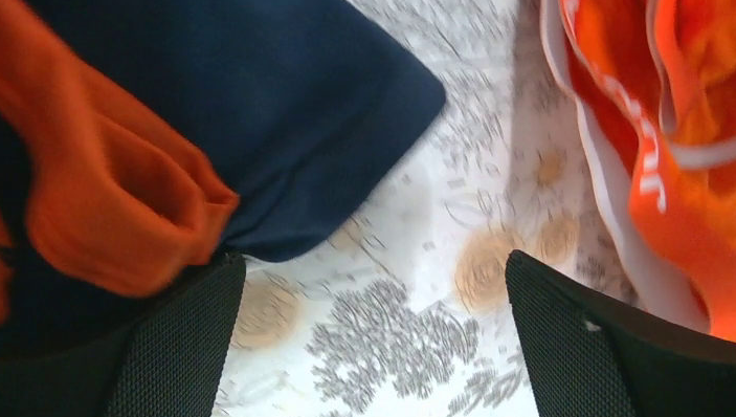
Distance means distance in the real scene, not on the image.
Let me check the distance from the spot at (x=155, y=134) to the spot at (x=693, y=350).
117 mm
Can you tell how far the spot at (x=27, y=79) is from the camera?
92 mm
Distance from the spot at (x=294, y=316) to the spot at (x=39, y=218)?
95 mm
Estimate the camera's range to the spot at (x=129, y=129).
105 mm
is the spot at (x=294, y=316) nearer to camera compared to the spot at (x=693, y=350)
True or false?
False
Between the spot at (x=666, y=102) and the spot at (x=27, y=79), what's the distance?
216 mm
